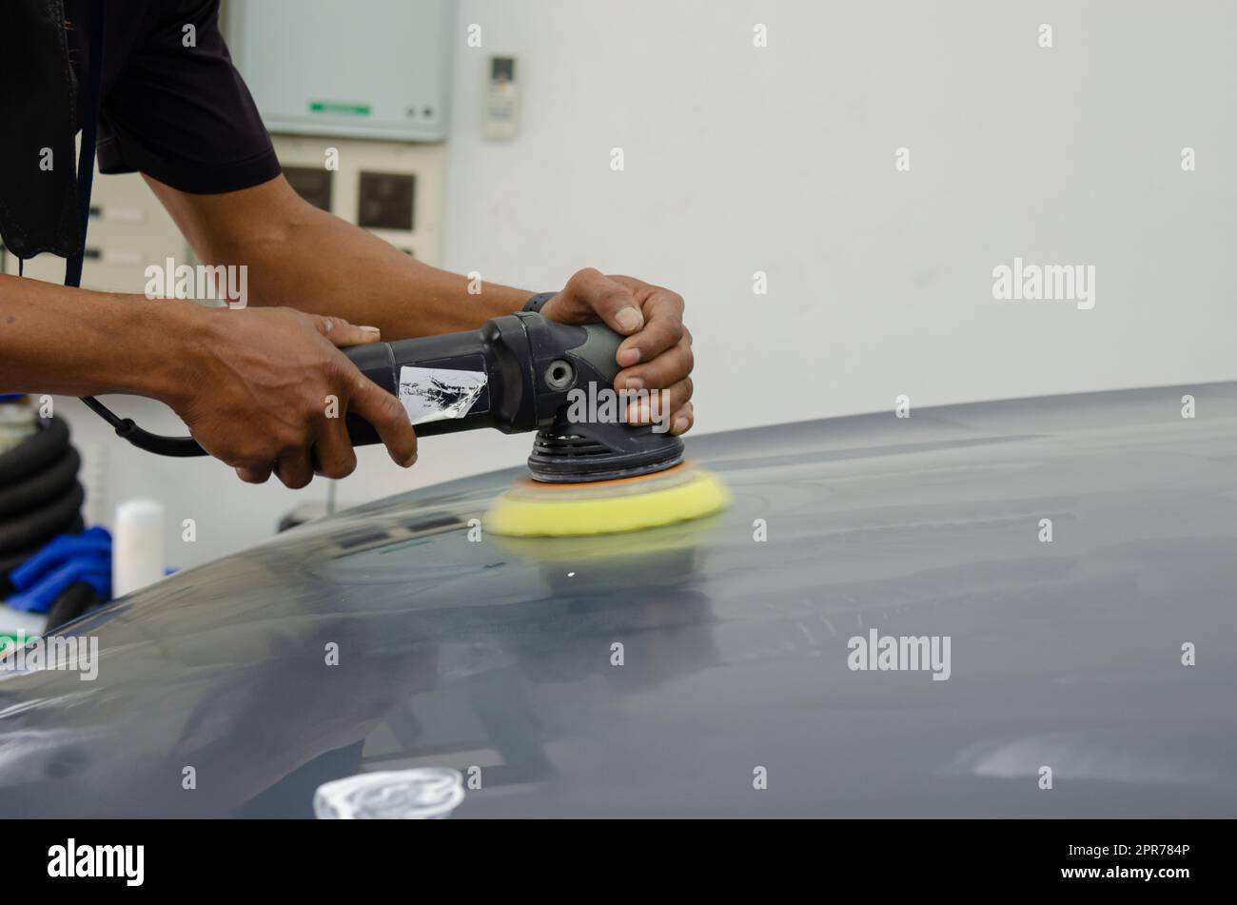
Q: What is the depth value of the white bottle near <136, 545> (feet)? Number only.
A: 7
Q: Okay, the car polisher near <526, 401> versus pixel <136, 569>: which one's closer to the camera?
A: car polisher near <526, 401>
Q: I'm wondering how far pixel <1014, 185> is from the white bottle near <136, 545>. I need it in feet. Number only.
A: 4
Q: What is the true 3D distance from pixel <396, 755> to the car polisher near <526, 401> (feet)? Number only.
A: 1
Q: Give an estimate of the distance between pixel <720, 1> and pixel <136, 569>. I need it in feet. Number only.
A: 4
